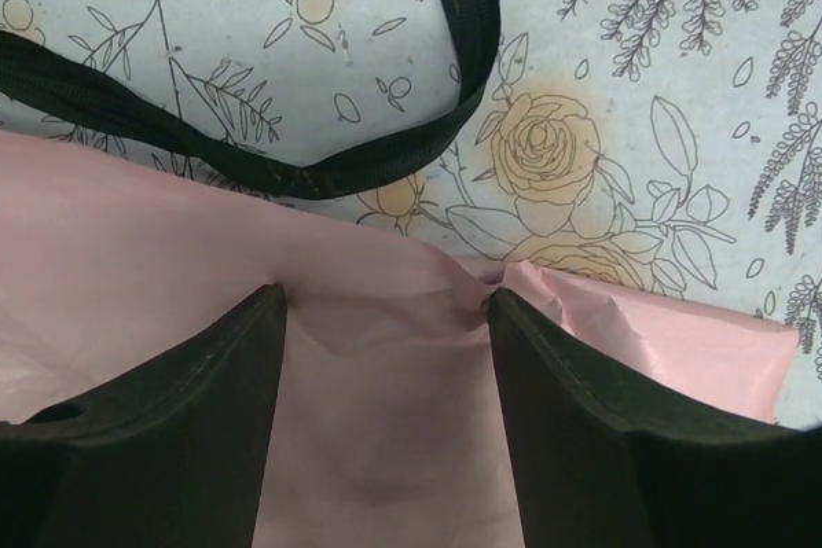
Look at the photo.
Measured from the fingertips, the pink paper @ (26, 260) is 92 mm away.
